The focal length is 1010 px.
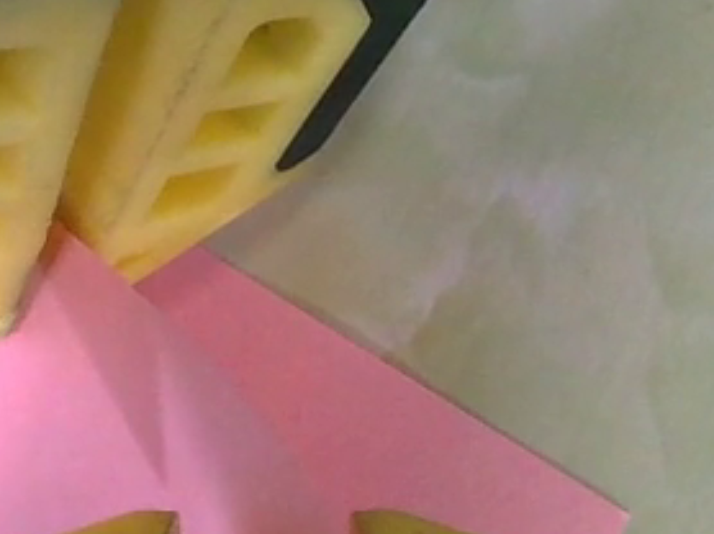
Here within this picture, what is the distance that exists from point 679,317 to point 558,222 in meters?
0.019

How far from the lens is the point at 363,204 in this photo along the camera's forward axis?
0.472 ft

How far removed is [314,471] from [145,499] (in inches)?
0.90

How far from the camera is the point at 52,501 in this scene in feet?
0.451

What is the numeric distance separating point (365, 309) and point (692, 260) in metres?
0.042

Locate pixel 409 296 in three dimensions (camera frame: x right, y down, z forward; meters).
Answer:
(0.007, 0.004, 0.138)

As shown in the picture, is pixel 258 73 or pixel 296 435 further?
pixel 296 435

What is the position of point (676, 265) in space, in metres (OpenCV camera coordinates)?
(0.038, 0.000, 0.126)

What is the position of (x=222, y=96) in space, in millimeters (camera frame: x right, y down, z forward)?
(-13, -17, 99)

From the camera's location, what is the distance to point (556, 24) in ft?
0.459

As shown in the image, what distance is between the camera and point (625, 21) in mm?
136

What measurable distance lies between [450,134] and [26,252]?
6.3cm

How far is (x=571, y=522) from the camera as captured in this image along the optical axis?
0.402ft

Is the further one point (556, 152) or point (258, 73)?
point (556, 152)

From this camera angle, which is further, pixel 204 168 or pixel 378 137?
pixel 378 137

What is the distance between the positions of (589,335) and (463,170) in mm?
28

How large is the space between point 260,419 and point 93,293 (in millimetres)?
28

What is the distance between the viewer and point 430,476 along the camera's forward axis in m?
0.130

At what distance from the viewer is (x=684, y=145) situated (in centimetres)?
12.9

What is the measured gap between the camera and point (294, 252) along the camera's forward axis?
0.478ft

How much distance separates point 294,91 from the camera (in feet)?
0.344
